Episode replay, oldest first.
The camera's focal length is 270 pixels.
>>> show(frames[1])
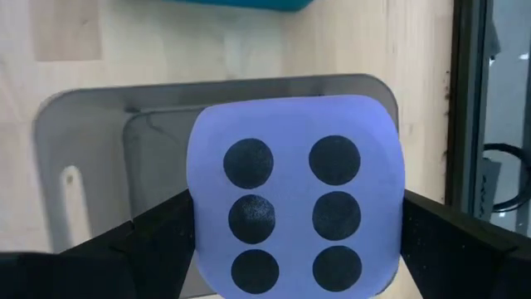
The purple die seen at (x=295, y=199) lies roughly 2.2 centimeters from the fingertips.
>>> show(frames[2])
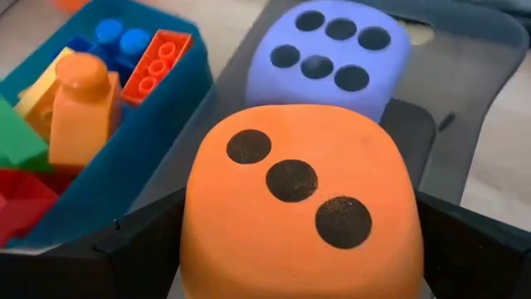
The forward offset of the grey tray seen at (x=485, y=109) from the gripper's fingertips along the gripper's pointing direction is 10.5 centimeters.
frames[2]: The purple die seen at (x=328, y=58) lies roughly 7.8 centimeters from the fingertips.
